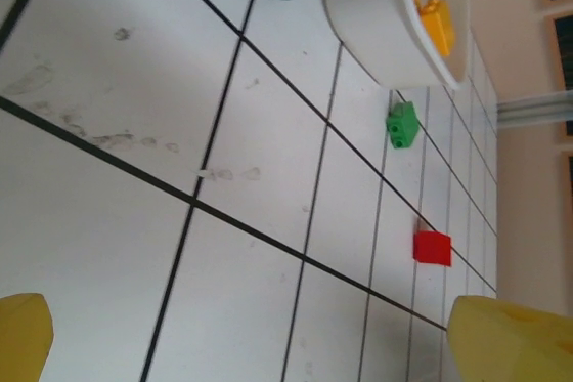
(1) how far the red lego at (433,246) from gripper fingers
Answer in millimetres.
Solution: 358 millimetres.
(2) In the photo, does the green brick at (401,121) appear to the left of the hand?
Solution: No.
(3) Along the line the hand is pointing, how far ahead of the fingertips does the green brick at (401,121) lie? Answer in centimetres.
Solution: The green brick at (401,121) is 28 centimetres ahead.
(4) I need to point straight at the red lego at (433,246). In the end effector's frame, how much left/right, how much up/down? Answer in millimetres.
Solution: Move the gripper 184 millimetres right and 174 millimetres down.
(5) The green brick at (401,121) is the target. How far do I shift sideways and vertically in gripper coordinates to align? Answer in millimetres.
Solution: Go 141 millimetres right and 54 millimetres down.
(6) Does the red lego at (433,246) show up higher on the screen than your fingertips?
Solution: Yes.
